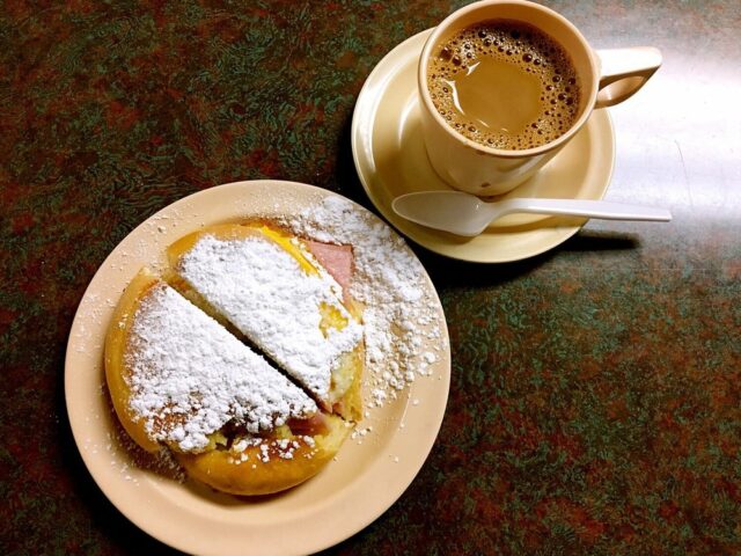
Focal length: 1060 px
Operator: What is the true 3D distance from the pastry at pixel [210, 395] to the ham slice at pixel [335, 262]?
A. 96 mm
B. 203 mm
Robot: A.
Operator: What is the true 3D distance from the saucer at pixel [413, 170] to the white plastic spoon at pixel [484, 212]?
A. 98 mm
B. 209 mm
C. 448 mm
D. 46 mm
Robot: D.
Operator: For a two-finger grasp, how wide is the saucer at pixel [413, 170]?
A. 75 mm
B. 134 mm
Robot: B.
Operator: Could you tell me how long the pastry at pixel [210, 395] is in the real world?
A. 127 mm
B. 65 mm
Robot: A.
